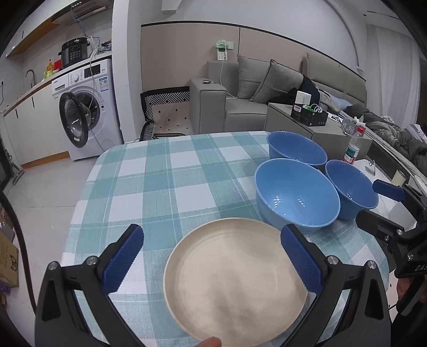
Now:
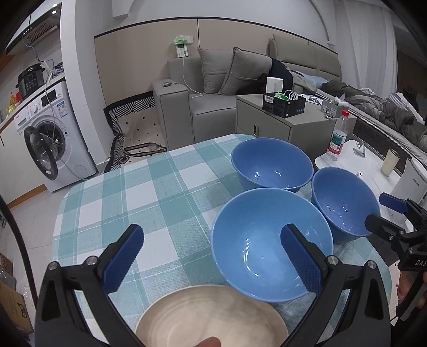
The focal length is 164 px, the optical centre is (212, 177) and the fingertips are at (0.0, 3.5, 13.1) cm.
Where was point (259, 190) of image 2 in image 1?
[286, 160]
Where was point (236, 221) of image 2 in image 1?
[267, 181]
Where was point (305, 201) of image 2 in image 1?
[320, 174]
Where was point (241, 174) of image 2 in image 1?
[275, 149]
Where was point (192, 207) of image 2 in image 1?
[229, 173]
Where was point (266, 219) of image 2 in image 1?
[289, 185]
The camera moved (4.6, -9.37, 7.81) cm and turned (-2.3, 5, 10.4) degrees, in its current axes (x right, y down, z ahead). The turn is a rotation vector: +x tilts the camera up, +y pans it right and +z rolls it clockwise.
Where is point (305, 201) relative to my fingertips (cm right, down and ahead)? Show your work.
Same point in image 1: (320, 174)
Lens distortion: too large to triangulate
Depth by eye ≈ 22.1 cm
Right of the camera ≈ 14.3 cm
Down from the camera ≈ 3.8 cm
Offset = (right, down, depth) - fingertips = (14.3, 3.8, 22.1) - (0.0, 3.5, 13.1) = (14.3, 0.3, 9.0) cm
Between the fingers? no
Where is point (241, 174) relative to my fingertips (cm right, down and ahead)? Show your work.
Same point in image 1: (275, 149)
Lens distortion: too large to triangulate
Depth by eye ≈ 27.5 cm
Right of the camera ≈ 5.0 cm
Down from the camera ≈ -0.4 cm
Offset = (right, down, depth) - fingertips = (5.0, -0.4, 27.5) - (0.0, 3.5, 13.1) = (5.0, -3.9, 14.4) cm
Between the fingers? no
